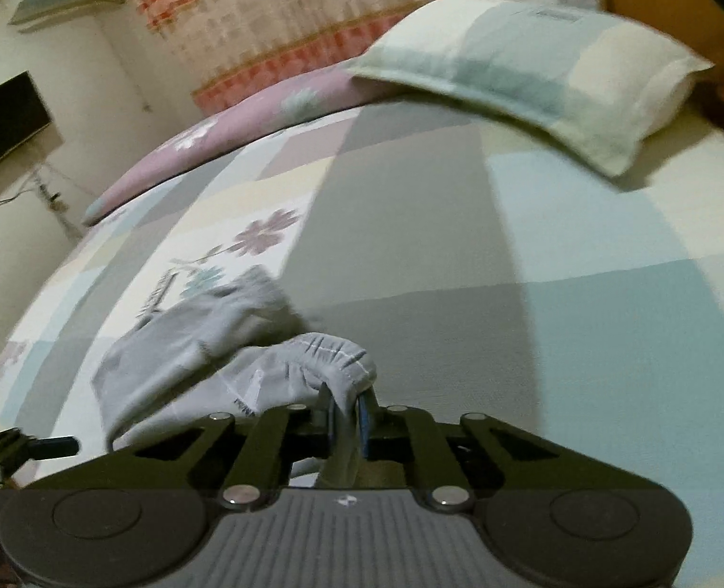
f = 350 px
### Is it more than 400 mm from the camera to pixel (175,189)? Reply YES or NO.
YES

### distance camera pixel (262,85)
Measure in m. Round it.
Pixel (262,85) sits about 2.16 m away.

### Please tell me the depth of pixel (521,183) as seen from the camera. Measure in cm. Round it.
It's about 36 cm away.

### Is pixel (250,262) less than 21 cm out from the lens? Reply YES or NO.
NO

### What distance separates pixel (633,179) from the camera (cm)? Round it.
Looks like 31 cm.

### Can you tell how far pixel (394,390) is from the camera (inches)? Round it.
9 in from the camera.

